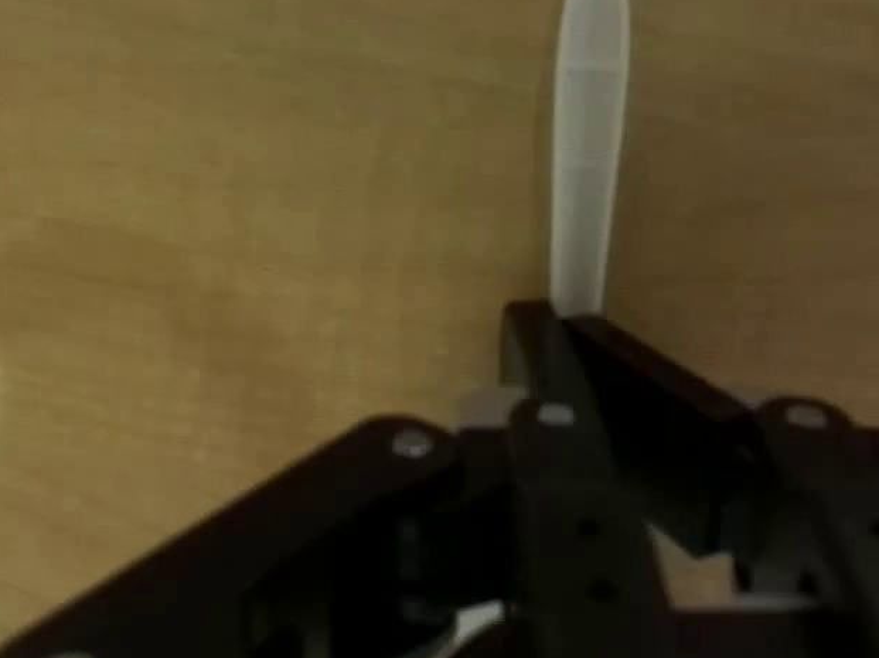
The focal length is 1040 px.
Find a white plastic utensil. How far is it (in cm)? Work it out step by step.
Pixel: (589, 118)
Edge pixels: (553, 98), (625, 104)
Size in the image = sqrt((625 - 553)^2 + (104 - 98)^2) = 72 px
Actual size: about 1.1 cm
Depth = focal length * actual size / size in the image = 1040 * 1.1 / 72 = 15.9 cm
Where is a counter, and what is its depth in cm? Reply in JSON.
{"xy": [266, 48], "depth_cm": 17.3}
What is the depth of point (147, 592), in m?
0.095
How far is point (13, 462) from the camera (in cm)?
19.8
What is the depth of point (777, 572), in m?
0.093
